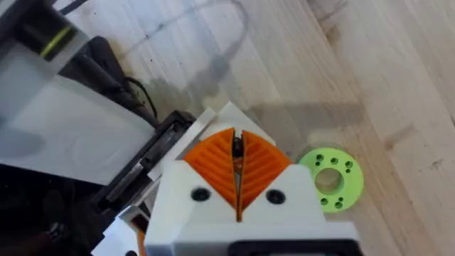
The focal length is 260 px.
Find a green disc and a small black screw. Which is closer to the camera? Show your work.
Green disc: at (325, 158), depth ≈ 34.8 cm
Small black screw: at (275, 195), depth ≈ 13.1 cm
Depths: 13.1 < 34.8
Closer to the camera: small black screw
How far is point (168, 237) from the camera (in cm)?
10.6
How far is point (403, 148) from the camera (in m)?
0.349
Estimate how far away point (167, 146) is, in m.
0.198
